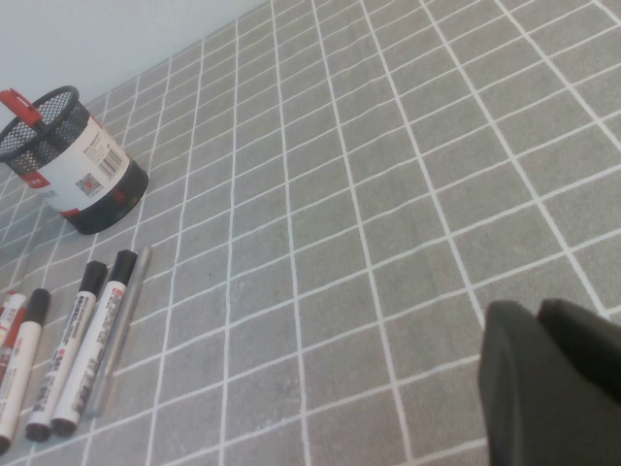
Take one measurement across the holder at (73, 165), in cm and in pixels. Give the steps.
Real span: about 8.0 cm
Edges: (26, 184), (99, 123)
Span in the image = sqrt((99 - 26)^2 + (184 - 123)^2) = 95 px
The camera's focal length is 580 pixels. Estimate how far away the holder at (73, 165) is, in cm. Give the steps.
Distance from the camera = focal length * real span / span in the image = 580 * 8.0 / 95 = 48.8 cm
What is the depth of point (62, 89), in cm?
52.7
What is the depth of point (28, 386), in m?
0.413
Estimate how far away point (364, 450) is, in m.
0.265
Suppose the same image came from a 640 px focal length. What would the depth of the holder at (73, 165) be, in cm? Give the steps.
Distance from the camera = focal length * real span / span in the image = 640 * 8.0 / 95 = 53.9 cm
